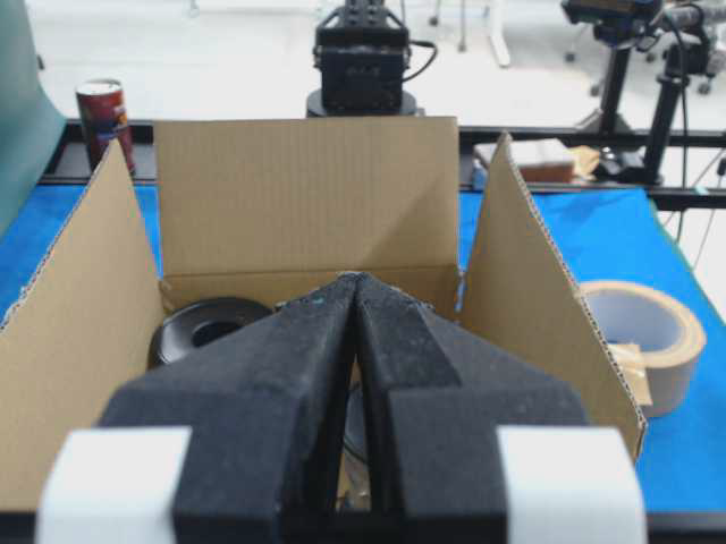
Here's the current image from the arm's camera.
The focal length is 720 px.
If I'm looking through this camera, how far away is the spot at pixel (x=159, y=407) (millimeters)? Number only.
73
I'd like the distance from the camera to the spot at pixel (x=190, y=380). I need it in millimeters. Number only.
80
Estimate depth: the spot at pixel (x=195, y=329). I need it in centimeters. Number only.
50.4
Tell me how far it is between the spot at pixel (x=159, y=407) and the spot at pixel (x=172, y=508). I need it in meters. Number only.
0.014
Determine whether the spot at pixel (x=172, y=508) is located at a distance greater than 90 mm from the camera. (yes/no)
No
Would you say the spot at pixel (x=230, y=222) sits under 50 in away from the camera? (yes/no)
Yes
